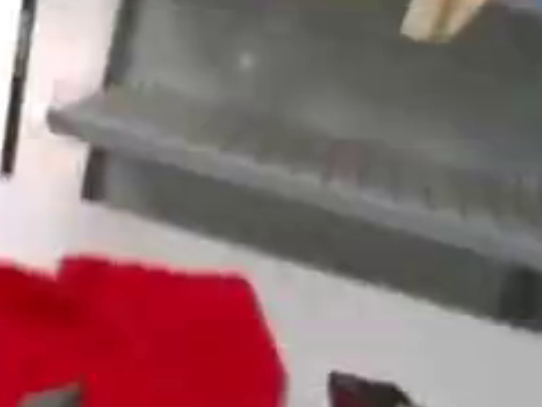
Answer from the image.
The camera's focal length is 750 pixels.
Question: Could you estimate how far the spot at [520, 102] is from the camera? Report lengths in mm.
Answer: 1477 millimetres

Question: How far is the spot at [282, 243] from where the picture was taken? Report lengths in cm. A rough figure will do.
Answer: 159 centimetres

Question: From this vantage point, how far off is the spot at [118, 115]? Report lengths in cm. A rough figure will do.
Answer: 129 centimetres

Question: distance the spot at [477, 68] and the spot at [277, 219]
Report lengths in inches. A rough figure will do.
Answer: 19 inches

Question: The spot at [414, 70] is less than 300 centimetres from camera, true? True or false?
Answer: True

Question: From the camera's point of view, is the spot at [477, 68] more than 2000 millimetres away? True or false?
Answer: False

